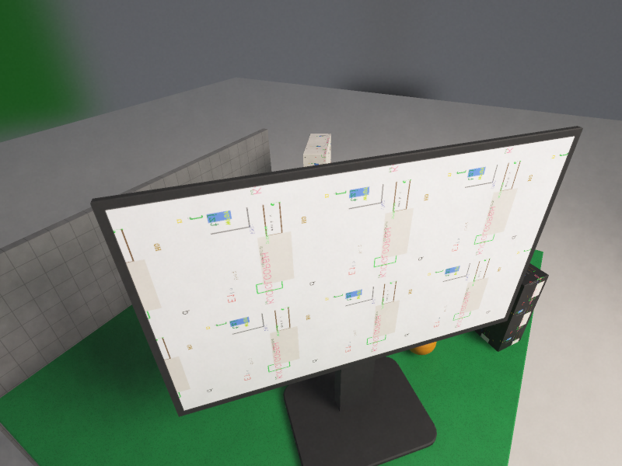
(1) Can you tell if the monitor at pixel (333,279) is closer to the camera than the point at (495,331)? Answer yes or no.
Solution: yes
(2) Tell me the distance from the viewpoint to the point at (467,165). Answer in a sentence.
Solution: Measured from the camera, the point at (467,165) is 393 millimeters away.
(3) How far away from the viewer does the point at (155,412) sit? Answer in a sentence.
Solution: The camera is separated from the point at (155,412) by 624 millimeters.
(4) Camera-to-point at (524,297) range? Answer in a sentence.
Solution: The camera is separated from the point at (524,297) by 634 millimeters.
(5) The point at (557,178) — depth? Answer in a sentence.
Solution: In camera coordinates, the point at (557,178) has a depth of 447 millimeters.
